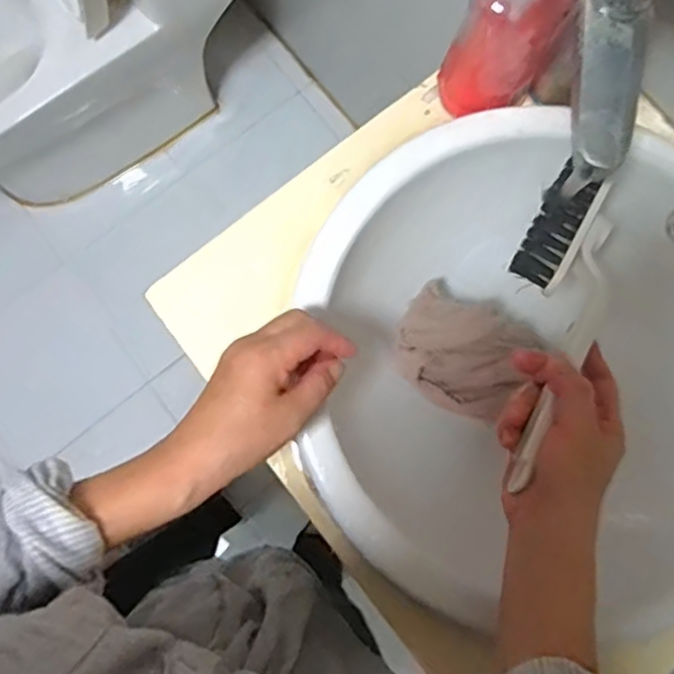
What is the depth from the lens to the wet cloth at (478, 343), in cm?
52.3
